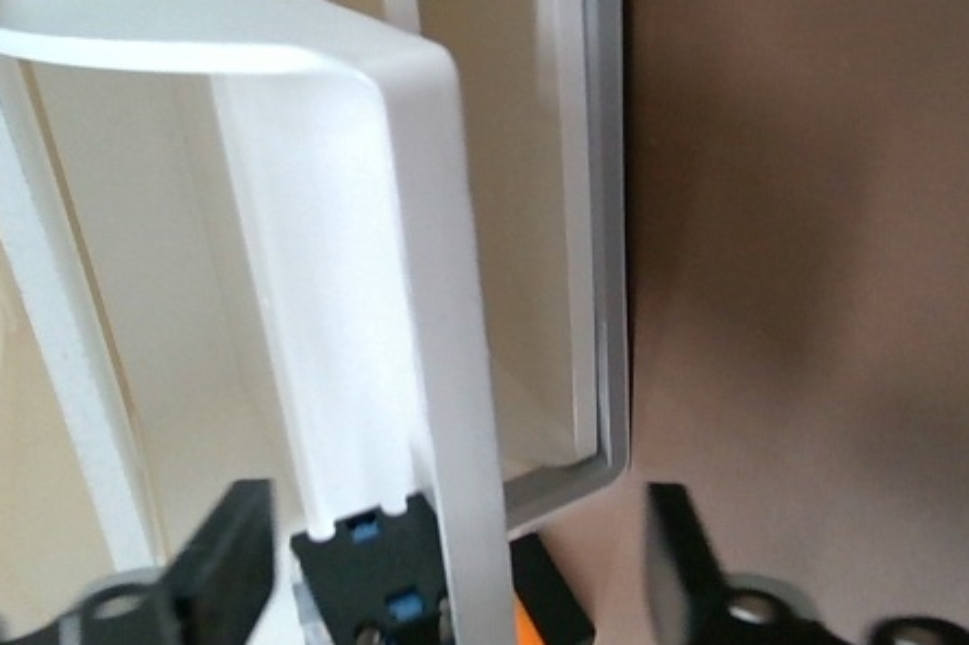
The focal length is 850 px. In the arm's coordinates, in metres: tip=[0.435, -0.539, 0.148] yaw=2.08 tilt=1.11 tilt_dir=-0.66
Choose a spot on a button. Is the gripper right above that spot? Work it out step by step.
Button: pixel (384, 622)
Going straight down, the gripper lands at: (963, 329)
Offset right in the picture ≈ -0.004 m
Offset up in the picture ≈ -0.016 m
Picture right, in the arm's axes = (cos(yaw), sin(yaw)) = (cos(2.08), sin(2.08)) = (-0.487, 0.873)
Picture up, in the arm's axes = (-sin(yaw), cos(yaw)) = (-0.873, -0.487)
Move = offset right × picture right + offset up × picture up = -0.004 × (-0.487, 0.873) + (-0.016) × (-0.873, -0.487) = (0.016, 0.004) m
Goal = tip + move = (0.435, -0.539) + (0.016, 0.004) = (0.451, -0.535) m
Length of the move = √(0.016² + 0.004²) = 0.016 m
Lined up (within 0.02 m)? 0.016 < 0.02, so yes
